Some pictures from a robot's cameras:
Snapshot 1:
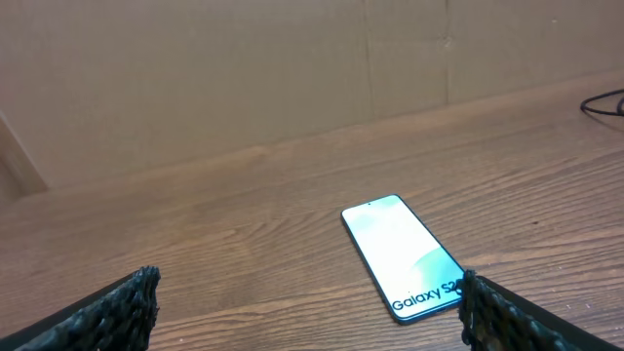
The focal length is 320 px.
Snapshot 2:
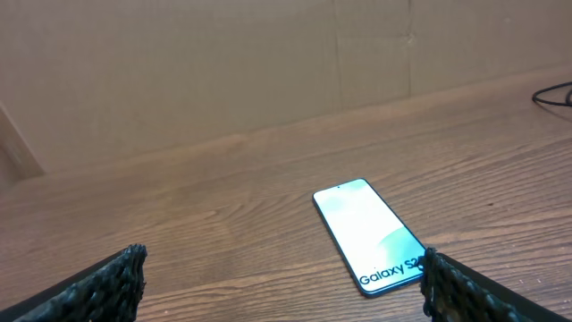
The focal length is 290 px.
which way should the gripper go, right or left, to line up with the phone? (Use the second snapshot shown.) right
